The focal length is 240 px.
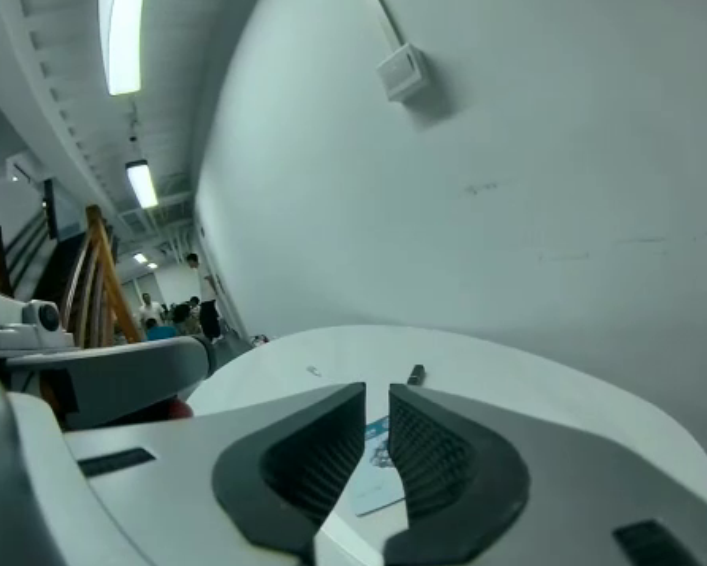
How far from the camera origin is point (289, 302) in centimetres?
136.3

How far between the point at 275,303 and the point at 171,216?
137.26 inches

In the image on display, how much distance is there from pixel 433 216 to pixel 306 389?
498 millimetres

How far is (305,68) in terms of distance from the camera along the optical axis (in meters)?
0.59

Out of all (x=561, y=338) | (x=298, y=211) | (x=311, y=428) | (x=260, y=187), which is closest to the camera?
(x=311, y=428)

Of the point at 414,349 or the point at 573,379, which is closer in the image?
the point at 573,379

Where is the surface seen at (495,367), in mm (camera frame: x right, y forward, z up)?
(262, 394, -161)

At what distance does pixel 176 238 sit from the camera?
13.604ft

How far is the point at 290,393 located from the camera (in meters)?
0.56

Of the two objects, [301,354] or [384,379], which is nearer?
[384,379]

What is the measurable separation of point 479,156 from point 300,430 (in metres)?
0.47

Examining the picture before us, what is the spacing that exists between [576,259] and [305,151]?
80.1 centimetres

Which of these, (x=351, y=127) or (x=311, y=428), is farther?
(x=351, y=127)

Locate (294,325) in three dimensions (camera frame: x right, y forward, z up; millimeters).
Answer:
(-368, 1475, -264)

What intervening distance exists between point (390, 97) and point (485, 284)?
43.4 centimetres

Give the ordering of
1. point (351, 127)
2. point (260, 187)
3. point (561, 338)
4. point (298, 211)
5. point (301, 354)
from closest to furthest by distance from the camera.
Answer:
point (561, 338), point (351, 127), point (301, 354), point (298, 211), point (260, 187)

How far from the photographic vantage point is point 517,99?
27.4cm

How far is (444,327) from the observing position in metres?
0.59

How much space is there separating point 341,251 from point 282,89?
0.63 metres

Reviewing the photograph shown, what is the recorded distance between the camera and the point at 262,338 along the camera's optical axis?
2215mm

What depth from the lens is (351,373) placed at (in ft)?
1.85

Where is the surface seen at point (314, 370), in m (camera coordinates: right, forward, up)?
(-0.107, 0.637, -0.236)

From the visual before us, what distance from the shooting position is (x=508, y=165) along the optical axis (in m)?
0.34
